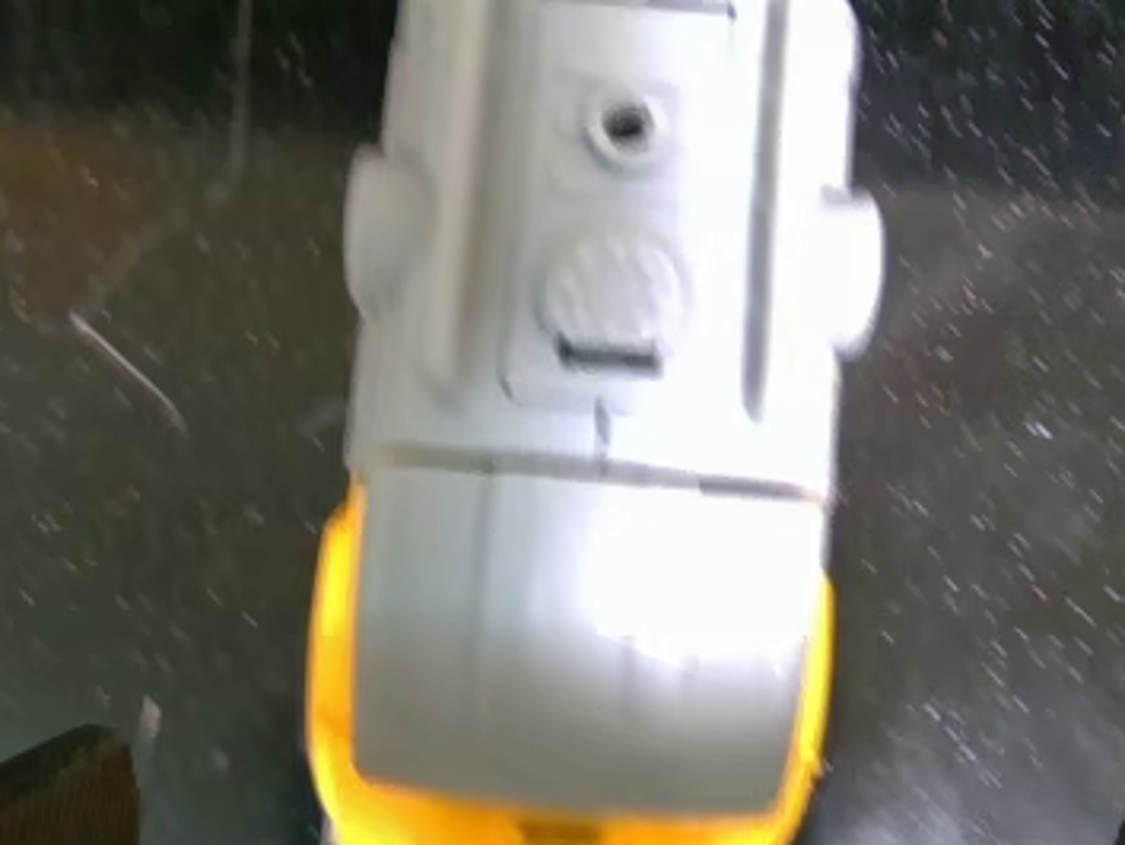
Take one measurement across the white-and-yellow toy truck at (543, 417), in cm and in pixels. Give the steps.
Actual size: about 4.3 cm
Edges: (351, 401), (835, 443)
Apparent size = sqrt((835 - 351)^2 + (443 - 401)^2) = 486 px
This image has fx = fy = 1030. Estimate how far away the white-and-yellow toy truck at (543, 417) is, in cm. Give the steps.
Distance from the camera = focal length * actual size / apparent size = 1030 * 4.3 / 486 = 9.1 cm
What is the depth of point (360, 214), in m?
0.093
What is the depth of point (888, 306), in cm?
15.8
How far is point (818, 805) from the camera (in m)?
0.149
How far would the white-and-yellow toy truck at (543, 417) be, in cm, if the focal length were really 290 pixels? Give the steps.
Distance from the camera = focal length * actual size / apparent size = 290 * 4.3 / 486 = 2.6 cm
